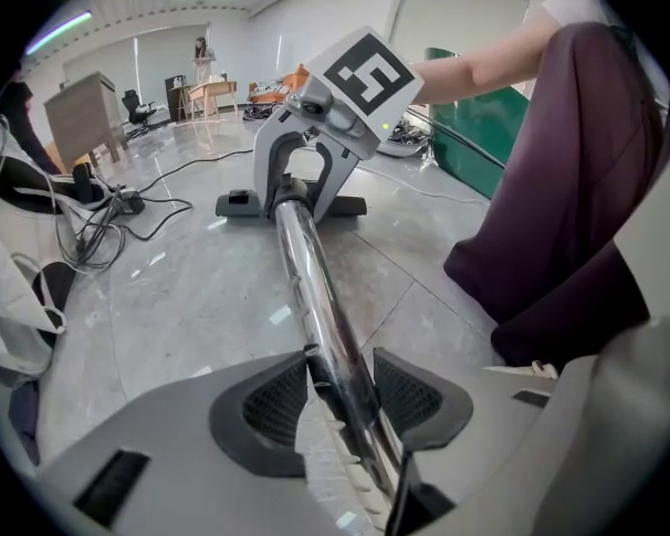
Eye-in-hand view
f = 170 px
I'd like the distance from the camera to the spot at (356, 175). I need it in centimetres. 48.2 centimetres.
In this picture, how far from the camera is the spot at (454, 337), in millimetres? 198 millimetres.
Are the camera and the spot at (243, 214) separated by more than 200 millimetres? Yes.
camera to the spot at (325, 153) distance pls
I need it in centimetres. 15.9 centimetres.
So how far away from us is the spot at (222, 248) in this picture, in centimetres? 23.2 centimetres.
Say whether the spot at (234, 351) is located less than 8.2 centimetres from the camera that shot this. No.
